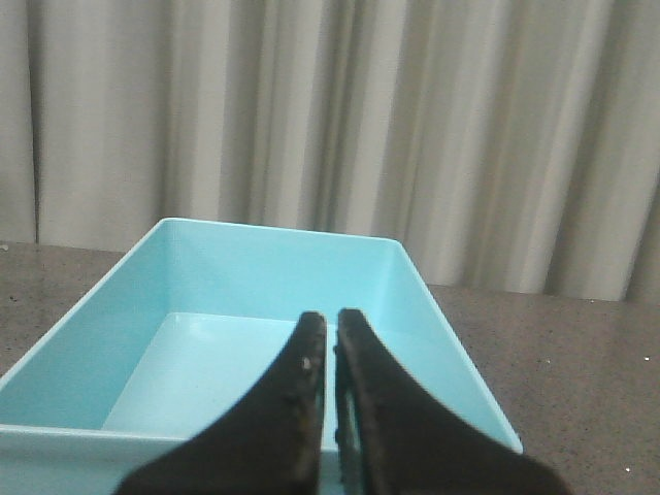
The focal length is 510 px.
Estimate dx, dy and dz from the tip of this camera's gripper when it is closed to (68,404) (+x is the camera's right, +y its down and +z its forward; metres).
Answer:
(-0.151, 0.070, 0.180)

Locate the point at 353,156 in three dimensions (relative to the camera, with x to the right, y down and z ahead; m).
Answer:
(0.030, -0.095, 0.685)

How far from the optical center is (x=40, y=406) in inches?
10.36

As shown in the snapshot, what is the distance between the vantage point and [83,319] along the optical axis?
0.31 metres

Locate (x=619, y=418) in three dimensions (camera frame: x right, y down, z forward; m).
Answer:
(0.253, 0.168, 0.451)

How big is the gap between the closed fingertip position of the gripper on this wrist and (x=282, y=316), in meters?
0.42

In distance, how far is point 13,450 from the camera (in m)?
0.21

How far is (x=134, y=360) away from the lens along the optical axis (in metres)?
0.42

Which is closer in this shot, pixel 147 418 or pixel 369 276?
pixel 147 418

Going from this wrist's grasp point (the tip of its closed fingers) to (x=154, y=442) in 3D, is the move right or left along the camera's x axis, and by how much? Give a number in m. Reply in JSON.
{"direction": "left", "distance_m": 0.072}

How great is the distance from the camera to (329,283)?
0.52 metres

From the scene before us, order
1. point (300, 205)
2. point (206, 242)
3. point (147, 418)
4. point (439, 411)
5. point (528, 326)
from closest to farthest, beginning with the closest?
point (439, 411) < point (147, 418) < point (206, 242) < point (528, 326) < point (300, 205)

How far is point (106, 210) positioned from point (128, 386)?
1.072 ft

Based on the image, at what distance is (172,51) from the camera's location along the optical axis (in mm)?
639

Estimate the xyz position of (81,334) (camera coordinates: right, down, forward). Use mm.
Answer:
(-151, 65, 311)

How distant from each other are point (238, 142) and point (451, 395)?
0.46m

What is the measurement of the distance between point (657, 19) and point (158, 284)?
0.67 m

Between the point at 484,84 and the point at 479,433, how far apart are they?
25.09 inches

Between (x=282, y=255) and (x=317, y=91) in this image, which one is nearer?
(x=282, y=255)

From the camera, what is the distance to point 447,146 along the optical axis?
0.68 metres

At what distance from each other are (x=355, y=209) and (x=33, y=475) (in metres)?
0.52

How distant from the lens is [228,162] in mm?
660

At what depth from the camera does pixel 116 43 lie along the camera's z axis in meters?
0.60

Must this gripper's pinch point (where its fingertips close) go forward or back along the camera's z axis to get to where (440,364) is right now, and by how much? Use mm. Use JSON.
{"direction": "forward", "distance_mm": 216}

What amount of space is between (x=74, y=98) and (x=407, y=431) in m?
0.67

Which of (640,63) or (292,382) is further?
(640,63)

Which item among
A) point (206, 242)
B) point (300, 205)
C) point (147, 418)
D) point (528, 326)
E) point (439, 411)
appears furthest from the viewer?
point (300, 205)
